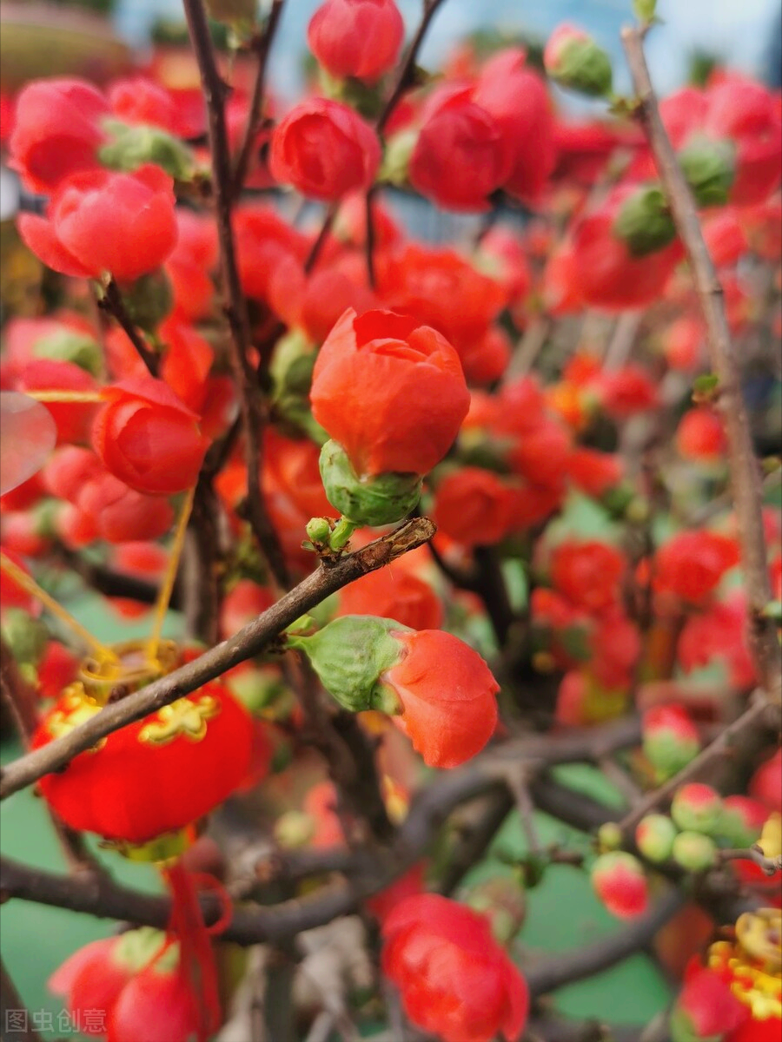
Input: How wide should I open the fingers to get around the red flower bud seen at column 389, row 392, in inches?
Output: 0.9 in
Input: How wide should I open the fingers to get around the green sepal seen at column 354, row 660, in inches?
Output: 0.6 in
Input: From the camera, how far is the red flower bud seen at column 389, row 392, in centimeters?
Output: 14.9 cm
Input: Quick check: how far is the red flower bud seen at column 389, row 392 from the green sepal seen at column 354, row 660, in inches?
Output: 1.7 in
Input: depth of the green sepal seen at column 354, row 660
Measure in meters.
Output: 0.169 m
